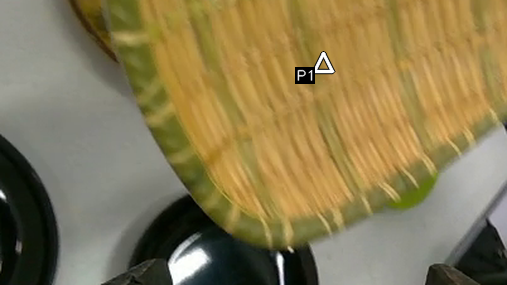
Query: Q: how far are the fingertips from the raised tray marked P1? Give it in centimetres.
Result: 11.2 cm.
